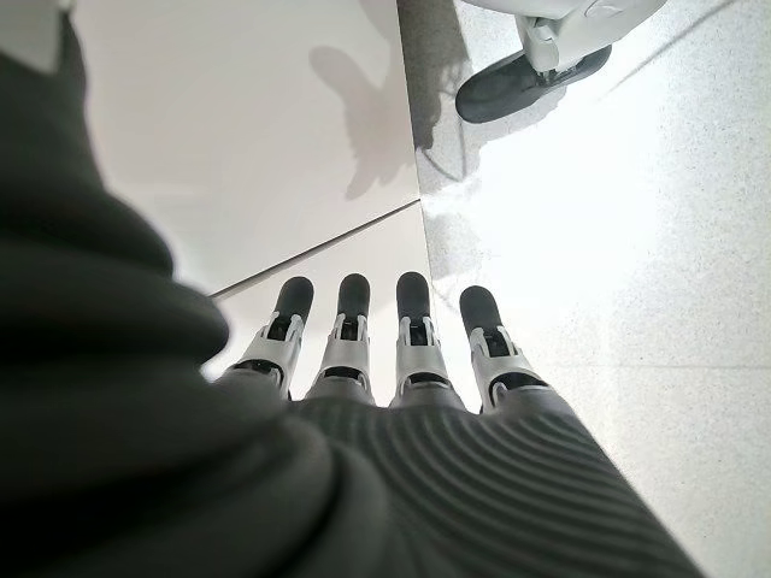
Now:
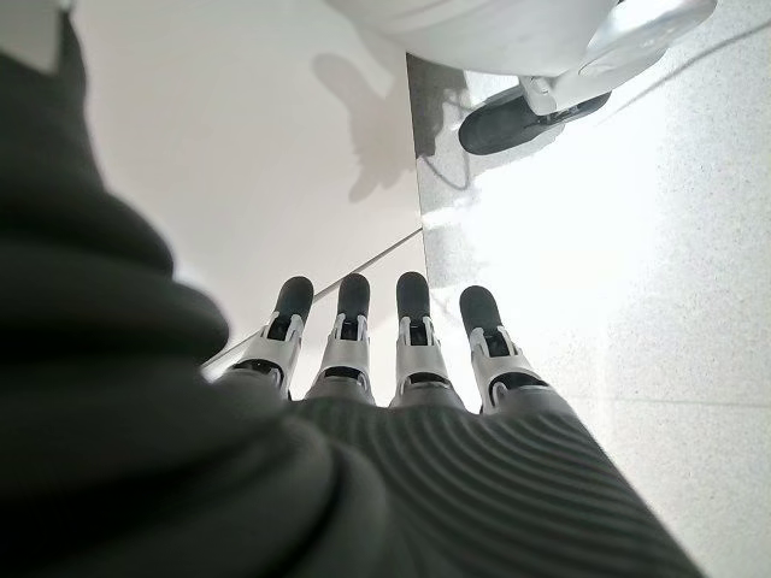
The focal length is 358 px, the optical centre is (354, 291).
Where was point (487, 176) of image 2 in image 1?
[486, 149]
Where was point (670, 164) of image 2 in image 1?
[673, 124]
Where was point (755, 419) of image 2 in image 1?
[762, 381]
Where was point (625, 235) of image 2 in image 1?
[628, 199]
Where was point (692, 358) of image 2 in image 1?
[697, 321]
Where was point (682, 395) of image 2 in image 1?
[688, 359]
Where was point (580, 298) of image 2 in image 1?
[583, 265]
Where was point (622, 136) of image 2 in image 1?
[623, 97]
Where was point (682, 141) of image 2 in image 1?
[684, 100]
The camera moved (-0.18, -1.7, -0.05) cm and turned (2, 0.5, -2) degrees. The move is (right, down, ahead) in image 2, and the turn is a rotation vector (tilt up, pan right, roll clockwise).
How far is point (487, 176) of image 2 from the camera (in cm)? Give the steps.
Match in image 1: (486, 149)
Lens distortion: small
With the camera's turn undone = (486, 149) rotated by (-2, -0.5, 2) degrees = (485, 168)
Shift in y = 168 - 176 = -8 px, too small to triangulate
Estimated depth ~ 53.4 cm
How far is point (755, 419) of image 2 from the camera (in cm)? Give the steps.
Match in image 1: (762, 381)
Lens distortion: too large to triangulate
Estimated depth ~ 48.9 cm
